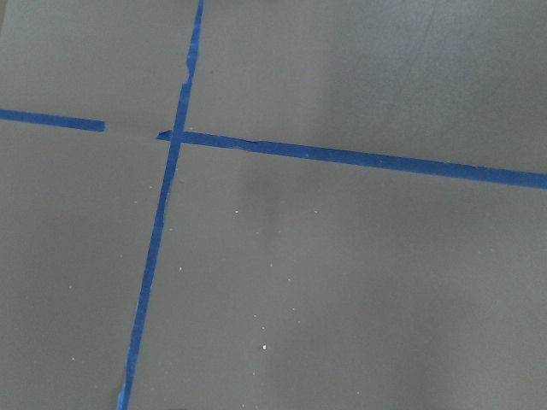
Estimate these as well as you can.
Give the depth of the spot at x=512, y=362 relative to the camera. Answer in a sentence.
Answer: The spot at x=512, y=362 appears at a camera distance of 25.9 centimetres.
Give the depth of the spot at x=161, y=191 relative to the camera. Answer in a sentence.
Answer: The spot at x=161, y=191 appears at a camera distance of 33.4 centimetres.
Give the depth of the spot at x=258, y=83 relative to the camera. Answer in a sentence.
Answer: The spot at x=258, y=83 appears at a camera distance of 32.0 centimetres.
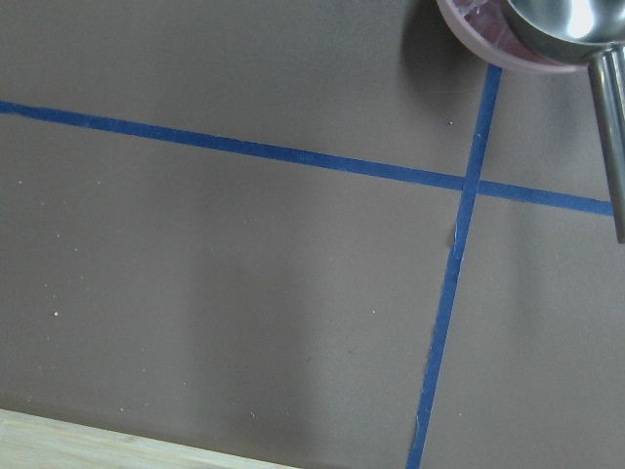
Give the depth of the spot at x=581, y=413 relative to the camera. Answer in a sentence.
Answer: The spot at x=581, y=413 appears at a camera distance of 33.2 centimetres.
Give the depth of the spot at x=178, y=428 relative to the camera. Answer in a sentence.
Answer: The spot at x=178, y=428 appears at a camera distance of 35.4 centimetres.
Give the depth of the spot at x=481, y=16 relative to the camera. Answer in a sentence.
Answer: The spot at x=481, y=16 appears at a camera distance of 27.2 centimetres.
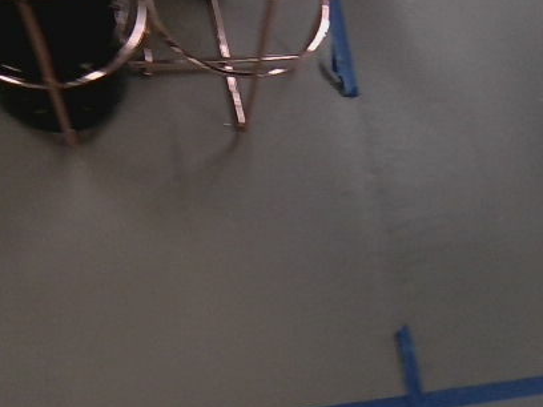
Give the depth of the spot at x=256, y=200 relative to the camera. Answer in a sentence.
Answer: The spot at x=256, y=200 appears at a camera distance of 33.0 centimetres.
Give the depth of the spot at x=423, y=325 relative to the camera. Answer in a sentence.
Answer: The spot at x=423, y=325 appears at a camera distance of 32.4 centimetres.
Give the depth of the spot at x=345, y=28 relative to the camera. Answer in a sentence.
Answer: The spot at x=345, y=28 appears at a camera distance of 38.1 centimetres.
